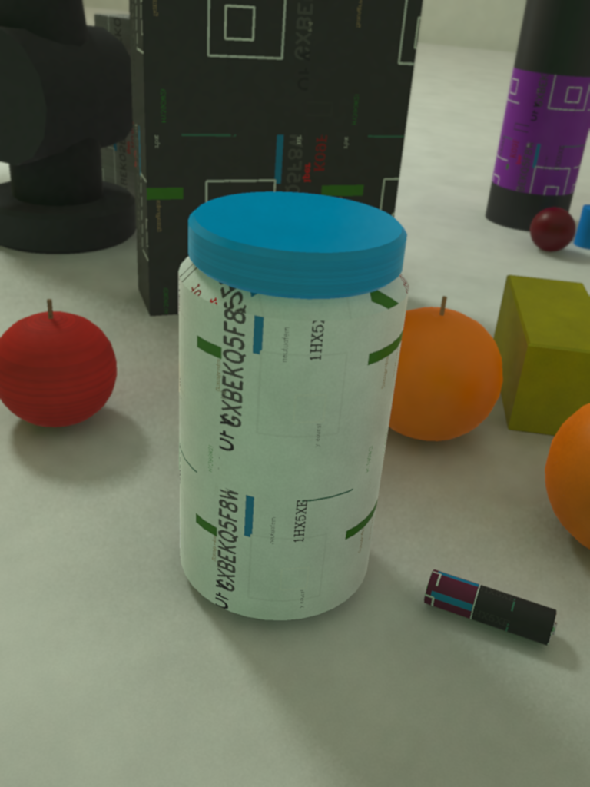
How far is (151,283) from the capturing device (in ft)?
1.767

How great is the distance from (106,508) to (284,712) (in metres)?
0.137

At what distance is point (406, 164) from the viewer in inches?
42.21

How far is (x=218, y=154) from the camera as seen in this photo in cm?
51.1

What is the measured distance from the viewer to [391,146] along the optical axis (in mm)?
548

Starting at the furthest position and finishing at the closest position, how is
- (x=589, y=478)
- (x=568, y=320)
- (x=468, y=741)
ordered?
(x=568, y=320) → (x=589, y=478) → (x=468, y=741)

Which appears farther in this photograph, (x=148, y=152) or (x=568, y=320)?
(x=148, y=152)

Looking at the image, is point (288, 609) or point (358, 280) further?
point (288, 609)

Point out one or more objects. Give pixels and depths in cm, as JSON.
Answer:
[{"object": "block", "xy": [543, 352], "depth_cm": 41.7}, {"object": "jar", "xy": [285, 396], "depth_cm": 24.6}]

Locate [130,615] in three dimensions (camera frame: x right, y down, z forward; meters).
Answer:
(-0.064, 0.087, 0.298)

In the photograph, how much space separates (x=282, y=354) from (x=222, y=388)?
0.086ft

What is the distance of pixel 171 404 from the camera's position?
44.3 centimetres

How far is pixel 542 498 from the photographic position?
1.269ft

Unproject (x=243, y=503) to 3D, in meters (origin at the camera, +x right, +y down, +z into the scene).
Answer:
(-0.018, 0.039, 0.269)

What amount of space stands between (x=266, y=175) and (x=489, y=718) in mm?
382

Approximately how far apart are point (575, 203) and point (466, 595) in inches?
30.02

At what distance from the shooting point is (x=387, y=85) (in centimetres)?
52.5

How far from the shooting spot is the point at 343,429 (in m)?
0.258
